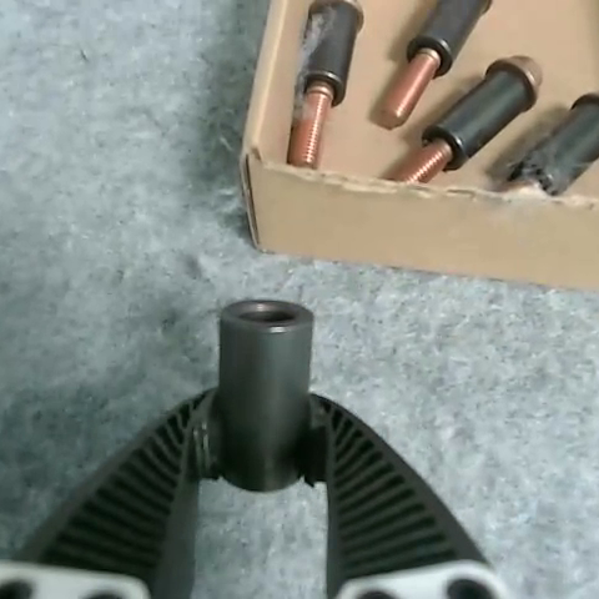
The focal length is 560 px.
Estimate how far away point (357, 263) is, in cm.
18.0
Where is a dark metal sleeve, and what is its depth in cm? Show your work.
Position in the image: (261, 402)
Edges: (216, 394), (309, 397)
Size in pixels = sqrt((309 - 216)^2 + (397 - 394)^2) = 93 px
True size: about 1.9 cm
Depth = focal length * true size / size in pixels = 560 * 1.9 / 93 = 11.4 cm
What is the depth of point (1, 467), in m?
0.153
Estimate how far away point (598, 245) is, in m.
0.150
